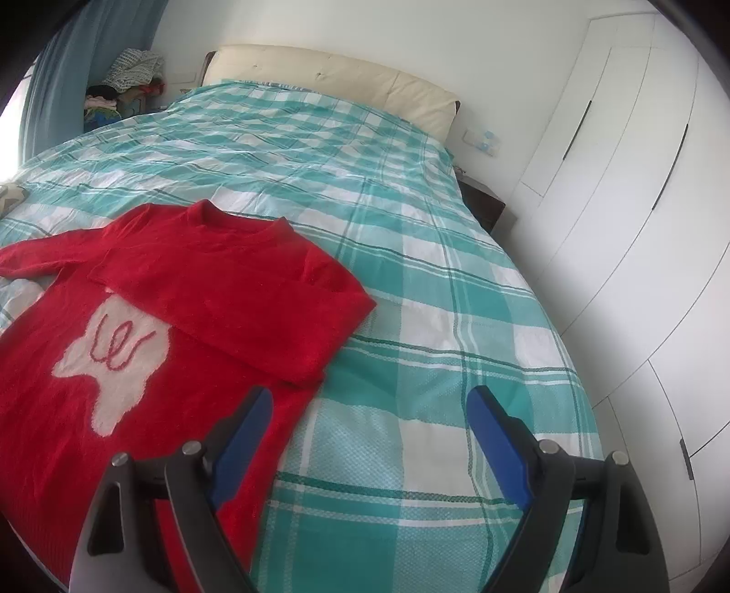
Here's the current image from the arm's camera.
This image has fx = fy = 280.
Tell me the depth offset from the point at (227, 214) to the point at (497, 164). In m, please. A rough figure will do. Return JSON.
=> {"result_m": 1.24}
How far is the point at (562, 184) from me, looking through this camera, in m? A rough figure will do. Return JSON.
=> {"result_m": 1.18}
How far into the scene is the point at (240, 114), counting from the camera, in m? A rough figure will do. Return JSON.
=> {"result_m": 1.01}
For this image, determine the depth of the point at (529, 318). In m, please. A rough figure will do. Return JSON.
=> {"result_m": 0.39}
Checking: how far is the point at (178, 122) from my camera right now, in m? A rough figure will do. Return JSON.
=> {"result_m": 0.82}
